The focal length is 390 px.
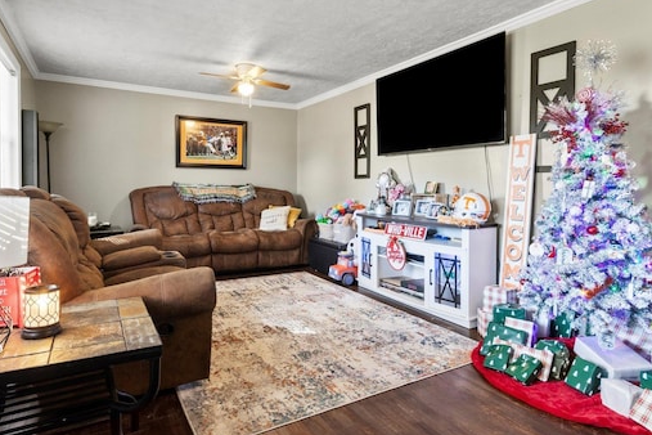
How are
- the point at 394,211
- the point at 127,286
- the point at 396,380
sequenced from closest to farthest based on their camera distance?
the point at 127,286, the point at 396,380, the point at 394,211

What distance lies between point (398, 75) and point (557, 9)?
150 cm

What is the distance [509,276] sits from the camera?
10.4 ft

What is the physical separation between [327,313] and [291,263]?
1.82m

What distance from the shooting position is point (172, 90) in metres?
5.17

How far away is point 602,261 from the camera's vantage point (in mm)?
2190

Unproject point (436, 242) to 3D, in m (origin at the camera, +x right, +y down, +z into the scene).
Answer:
(0.96, 0.21, 3.48)

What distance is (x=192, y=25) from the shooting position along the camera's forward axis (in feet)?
9.94

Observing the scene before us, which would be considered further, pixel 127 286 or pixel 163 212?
pixel 163 212

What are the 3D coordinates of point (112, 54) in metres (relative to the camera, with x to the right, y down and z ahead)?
(-2.16, -1.65, 3.73)

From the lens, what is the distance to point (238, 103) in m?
5.72

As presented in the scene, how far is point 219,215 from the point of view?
528 centimetres

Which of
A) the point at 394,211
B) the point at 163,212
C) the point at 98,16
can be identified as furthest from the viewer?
the point at 163,212

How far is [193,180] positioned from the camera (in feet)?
18.0

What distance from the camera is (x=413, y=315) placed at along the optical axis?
335 centimetres

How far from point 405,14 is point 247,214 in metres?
3.40

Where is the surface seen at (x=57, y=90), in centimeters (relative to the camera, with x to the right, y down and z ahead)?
(-329, -155, 449)

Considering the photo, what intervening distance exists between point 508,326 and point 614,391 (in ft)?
2.17

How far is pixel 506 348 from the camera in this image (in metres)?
2.39

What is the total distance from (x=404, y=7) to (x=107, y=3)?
84.8 inches

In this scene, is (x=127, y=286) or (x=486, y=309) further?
(x=486, y=309)

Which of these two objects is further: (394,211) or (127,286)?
(394,211)

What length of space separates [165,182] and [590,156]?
15.8 ft
